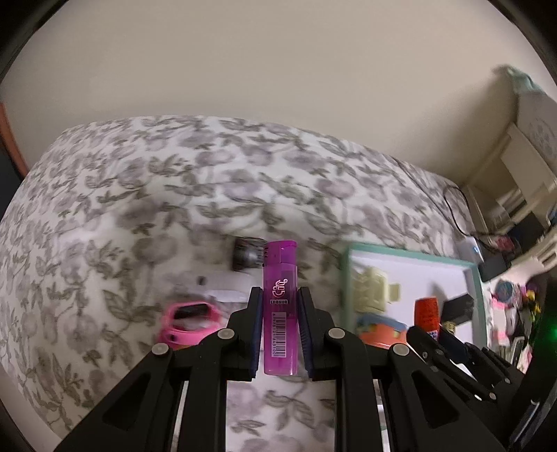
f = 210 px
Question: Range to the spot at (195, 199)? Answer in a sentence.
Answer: In this image, the depth of the spot at (195, 199) is roughly 11.4 in.

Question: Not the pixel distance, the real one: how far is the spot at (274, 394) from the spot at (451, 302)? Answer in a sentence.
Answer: From the spot at (274, 394) to the spot at (451, 302) it is 11.2 in.

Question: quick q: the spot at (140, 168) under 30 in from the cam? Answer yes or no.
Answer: Yes

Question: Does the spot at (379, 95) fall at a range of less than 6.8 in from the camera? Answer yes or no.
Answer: No

